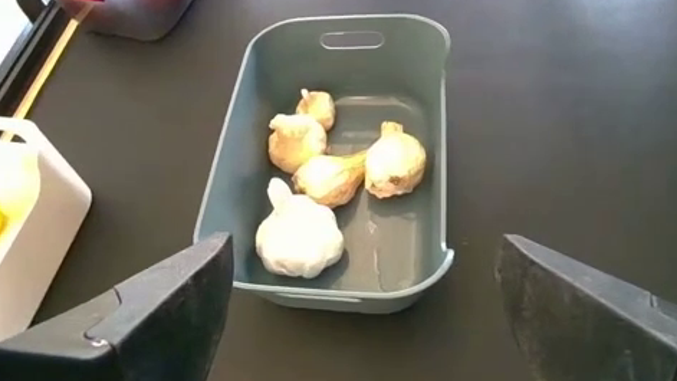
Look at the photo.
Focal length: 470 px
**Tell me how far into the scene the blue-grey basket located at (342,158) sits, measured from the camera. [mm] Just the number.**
335

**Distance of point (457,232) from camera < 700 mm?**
Yep

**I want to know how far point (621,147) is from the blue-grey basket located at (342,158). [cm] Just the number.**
20.4

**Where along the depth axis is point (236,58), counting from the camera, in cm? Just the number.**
44.6

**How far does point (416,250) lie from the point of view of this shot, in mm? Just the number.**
322

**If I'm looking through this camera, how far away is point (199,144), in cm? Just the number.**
40.1

